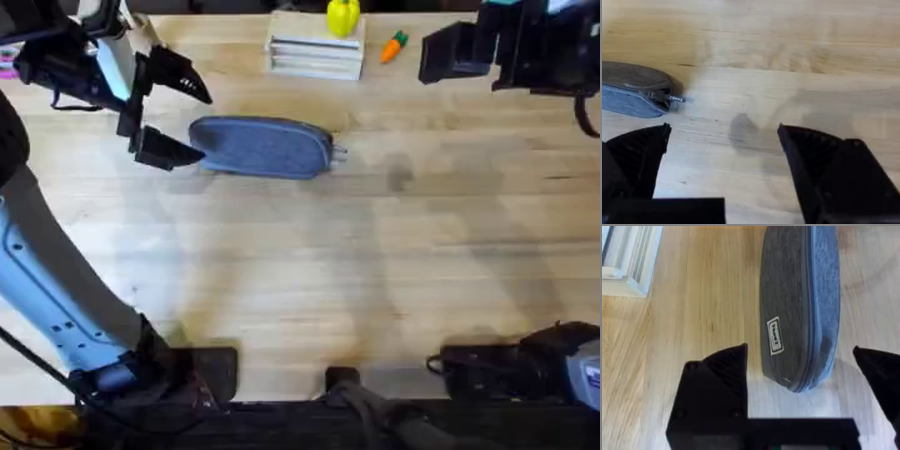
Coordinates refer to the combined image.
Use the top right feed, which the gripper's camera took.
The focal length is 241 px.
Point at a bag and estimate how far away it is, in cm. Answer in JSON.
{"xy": [607, 87], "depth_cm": 37.6}
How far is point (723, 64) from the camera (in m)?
0.423
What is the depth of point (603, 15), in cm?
48.5
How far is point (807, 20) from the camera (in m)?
0.392
